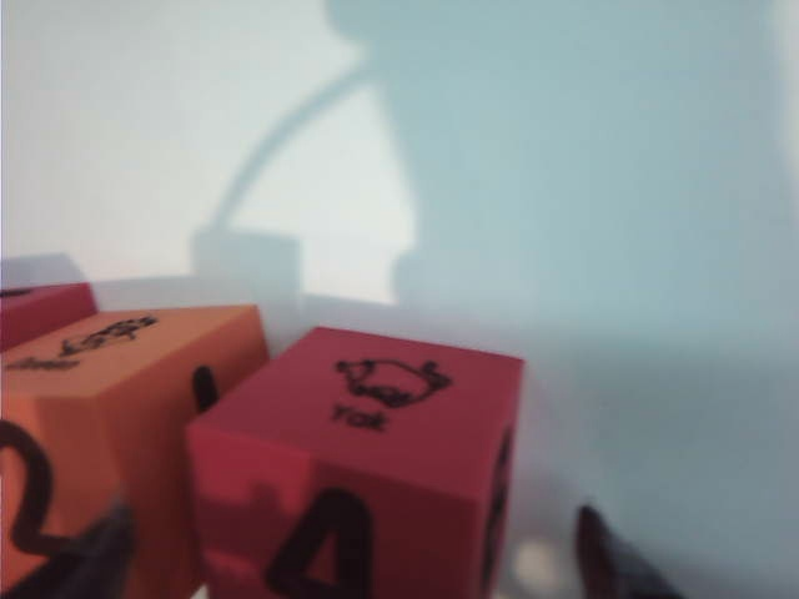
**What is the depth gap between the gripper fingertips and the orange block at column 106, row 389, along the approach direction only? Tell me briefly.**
0.016 m ahead.

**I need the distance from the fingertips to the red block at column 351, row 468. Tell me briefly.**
roughly 0.014 m

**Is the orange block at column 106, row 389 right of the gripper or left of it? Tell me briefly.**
I'd say left.

